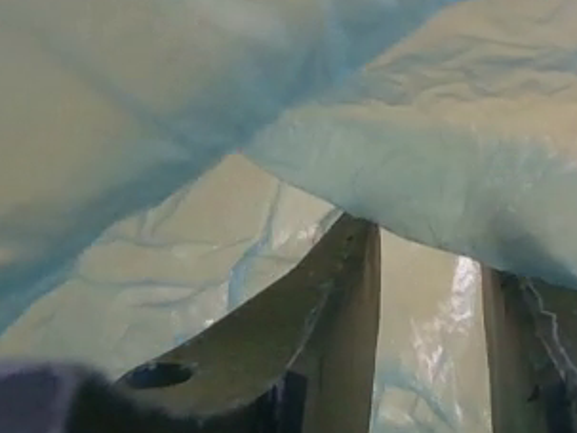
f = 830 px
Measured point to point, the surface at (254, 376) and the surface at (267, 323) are 0.7in apart.
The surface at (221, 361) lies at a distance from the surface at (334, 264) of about 1.3in.
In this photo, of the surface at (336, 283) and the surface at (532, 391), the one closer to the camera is the surface at (532, 391).
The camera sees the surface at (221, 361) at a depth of 3.2in.
